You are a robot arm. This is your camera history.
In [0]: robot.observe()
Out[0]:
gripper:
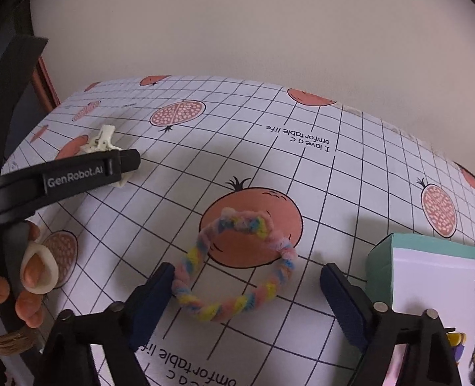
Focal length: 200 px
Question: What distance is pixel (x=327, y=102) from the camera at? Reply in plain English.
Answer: Depth: 0.238 m.

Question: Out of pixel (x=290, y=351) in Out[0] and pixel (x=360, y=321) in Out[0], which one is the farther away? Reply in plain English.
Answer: Pixel (x=290, y=351) in Out[0] is further away.

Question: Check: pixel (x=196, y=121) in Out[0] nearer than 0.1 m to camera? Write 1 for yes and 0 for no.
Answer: 0

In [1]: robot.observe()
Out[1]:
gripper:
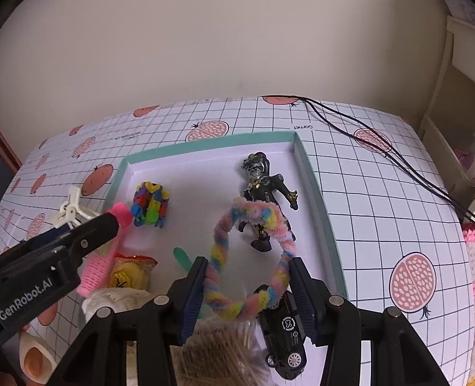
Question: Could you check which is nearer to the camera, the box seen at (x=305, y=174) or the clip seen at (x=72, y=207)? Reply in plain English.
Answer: The nearer one is the clip.

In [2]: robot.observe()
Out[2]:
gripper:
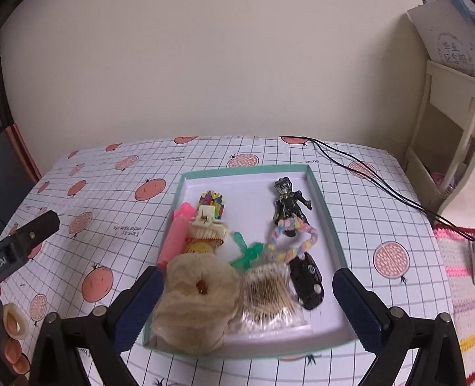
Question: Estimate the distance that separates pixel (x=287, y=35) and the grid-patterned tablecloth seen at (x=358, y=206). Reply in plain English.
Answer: Close to 0.412 m.

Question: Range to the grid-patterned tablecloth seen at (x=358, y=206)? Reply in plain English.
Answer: About 0.304 m.

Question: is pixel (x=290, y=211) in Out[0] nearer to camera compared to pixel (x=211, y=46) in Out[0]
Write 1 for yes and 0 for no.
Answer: 1

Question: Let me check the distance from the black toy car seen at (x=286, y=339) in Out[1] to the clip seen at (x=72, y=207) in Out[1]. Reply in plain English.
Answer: ~0.173 m

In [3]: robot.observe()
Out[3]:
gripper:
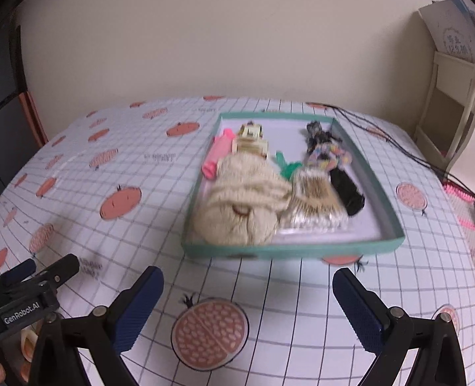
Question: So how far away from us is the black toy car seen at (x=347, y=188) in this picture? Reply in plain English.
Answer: It's roughly 0.216 m from the lens.

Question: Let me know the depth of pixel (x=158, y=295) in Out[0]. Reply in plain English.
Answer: 0.085 m.

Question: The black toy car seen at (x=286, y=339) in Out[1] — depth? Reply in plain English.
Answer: I'd say 0.103 m.

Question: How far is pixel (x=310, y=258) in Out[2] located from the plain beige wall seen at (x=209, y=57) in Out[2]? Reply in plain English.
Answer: About 0.507 m.

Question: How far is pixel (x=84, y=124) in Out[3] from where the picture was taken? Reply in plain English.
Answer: Roughly 0.589 m.

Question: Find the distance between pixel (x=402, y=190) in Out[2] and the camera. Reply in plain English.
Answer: It's about 0.318 m away.

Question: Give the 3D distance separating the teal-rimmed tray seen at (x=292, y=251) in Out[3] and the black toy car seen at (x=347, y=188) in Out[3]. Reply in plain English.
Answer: About 0.108 m.

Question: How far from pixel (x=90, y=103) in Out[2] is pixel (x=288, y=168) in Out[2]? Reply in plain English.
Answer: Close to 0.764 m.

